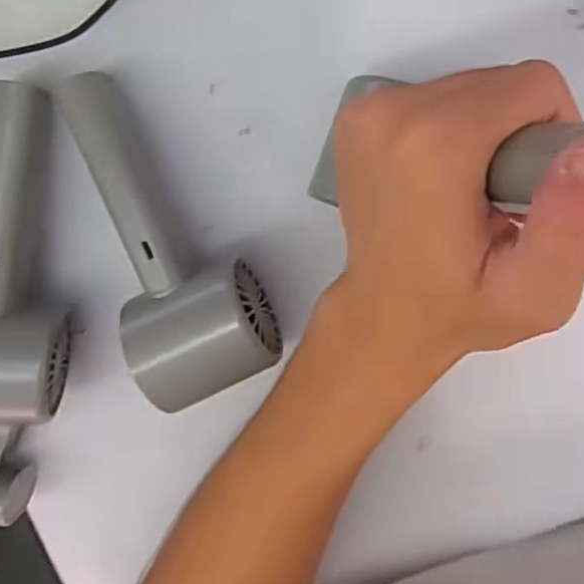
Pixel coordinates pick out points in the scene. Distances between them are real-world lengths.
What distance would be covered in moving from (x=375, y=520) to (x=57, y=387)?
17.2cm

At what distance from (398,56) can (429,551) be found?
0.249 meters

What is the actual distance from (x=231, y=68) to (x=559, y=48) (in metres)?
0.159

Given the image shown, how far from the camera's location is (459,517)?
35.1 cm

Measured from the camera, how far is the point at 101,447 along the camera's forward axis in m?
0.408

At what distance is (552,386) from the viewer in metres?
0.334

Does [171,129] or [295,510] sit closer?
[295,510]

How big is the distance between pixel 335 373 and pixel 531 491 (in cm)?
15.5

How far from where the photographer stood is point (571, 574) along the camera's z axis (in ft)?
1.113

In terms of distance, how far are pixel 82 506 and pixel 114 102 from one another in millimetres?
228

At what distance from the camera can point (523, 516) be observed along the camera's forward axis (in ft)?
1.133

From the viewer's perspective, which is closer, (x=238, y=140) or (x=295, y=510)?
(x=295, y=510)

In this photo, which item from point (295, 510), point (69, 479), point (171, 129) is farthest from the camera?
point (69, 479)

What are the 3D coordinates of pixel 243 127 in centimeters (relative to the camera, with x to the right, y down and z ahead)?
(-2.4, -8.3, 32.4)

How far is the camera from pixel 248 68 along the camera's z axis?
318mm

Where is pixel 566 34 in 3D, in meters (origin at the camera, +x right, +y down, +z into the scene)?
(0.129, -0.121, 0.285)

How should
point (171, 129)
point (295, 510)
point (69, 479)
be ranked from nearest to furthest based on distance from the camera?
point (295, 510)
point (171, 129)
point (69, 479)

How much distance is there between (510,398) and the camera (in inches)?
13.36

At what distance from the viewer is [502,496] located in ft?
1.136

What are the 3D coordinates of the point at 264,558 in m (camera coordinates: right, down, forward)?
(-0.010, 0.105, 0.290)

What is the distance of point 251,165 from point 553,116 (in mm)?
173

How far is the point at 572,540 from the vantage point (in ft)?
1.146
